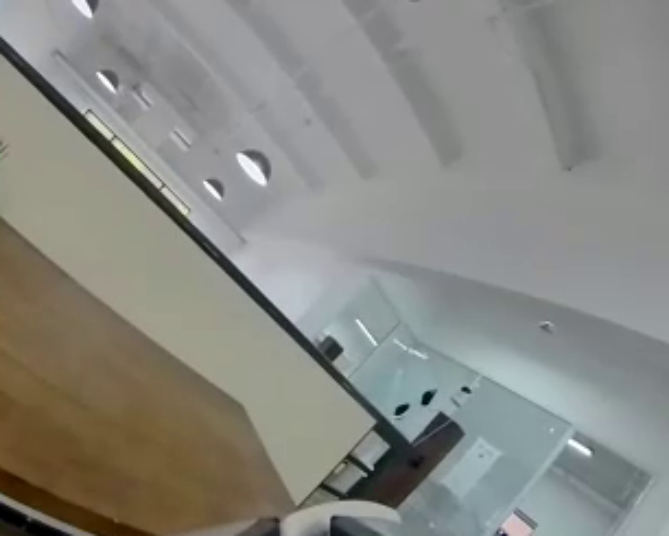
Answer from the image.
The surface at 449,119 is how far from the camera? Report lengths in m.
About 3.61 m

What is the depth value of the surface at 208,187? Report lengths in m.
About 6.12 m

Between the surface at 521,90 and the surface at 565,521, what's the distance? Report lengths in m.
About 4.63 m

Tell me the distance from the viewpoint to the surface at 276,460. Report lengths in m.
About 0.97 m

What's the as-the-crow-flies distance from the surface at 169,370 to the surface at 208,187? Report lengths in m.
About 6.06 m

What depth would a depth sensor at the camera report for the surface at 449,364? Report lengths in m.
About 4.06 m

